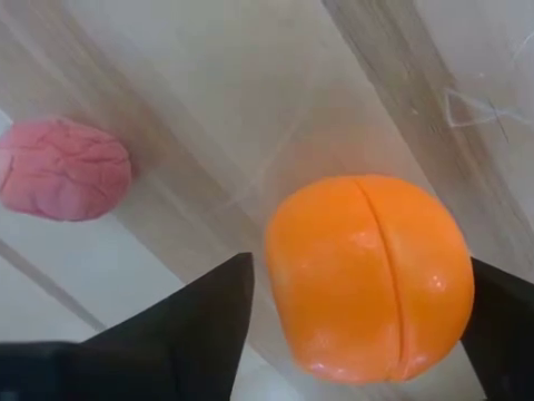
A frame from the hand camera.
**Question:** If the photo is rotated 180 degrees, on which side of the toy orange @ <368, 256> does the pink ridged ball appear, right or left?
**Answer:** right

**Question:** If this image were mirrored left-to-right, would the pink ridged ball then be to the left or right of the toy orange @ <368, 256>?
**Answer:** right

